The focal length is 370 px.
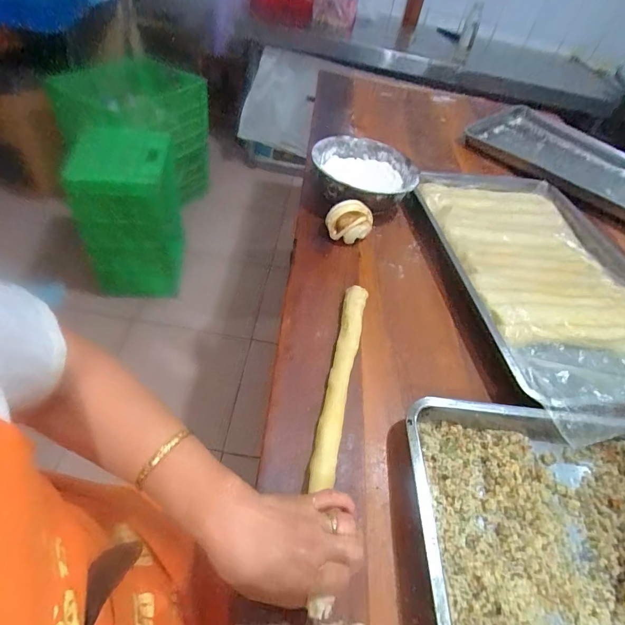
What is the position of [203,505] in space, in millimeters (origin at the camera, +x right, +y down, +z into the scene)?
(-91, 161, 309)

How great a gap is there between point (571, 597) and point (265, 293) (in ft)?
4.475

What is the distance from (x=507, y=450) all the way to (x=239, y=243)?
1.502 m

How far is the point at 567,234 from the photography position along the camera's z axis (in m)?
0.802

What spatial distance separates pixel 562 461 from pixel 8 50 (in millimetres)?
1974

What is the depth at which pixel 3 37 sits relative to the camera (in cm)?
129.8

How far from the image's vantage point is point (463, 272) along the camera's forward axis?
0.653m

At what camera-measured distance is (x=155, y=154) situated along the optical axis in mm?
1135

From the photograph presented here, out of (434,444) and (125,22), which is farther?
(125,22)

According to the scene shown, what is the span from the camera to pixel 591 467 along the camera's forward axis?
0.466 m

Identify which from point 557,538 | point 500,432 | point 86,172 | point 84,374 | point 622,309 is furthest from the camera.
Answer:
point 86,172

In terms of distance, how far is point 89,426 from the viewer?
315 millimetres

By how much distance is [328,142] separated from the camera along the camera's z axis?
82.7cm

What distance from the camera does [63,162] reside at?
4.449 feet

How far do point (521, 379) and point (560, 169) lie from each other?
1007mm

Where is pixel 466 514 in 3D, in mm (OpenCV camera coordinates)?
(167, 219, 403)

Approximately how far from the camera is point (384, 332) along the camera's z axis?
0.589 meters

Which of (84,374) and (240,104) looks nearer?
(84,374)

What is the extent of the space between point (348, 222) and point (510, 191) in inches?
19.47

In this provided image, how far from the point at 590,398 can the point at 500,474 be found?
0.539 ft

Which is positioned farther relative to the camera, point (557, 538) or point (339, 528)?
point (557, 538)

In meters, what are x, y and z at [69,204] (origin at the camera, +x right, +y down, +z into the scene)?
(-0.864, -0.385, 1.320)

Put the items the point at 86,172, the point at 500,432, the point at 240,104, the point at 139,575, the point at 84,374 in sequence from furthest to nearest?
the point at 240,104, the point at 86,172, the point at 500,432, the point at 139,575, the point at 84,374
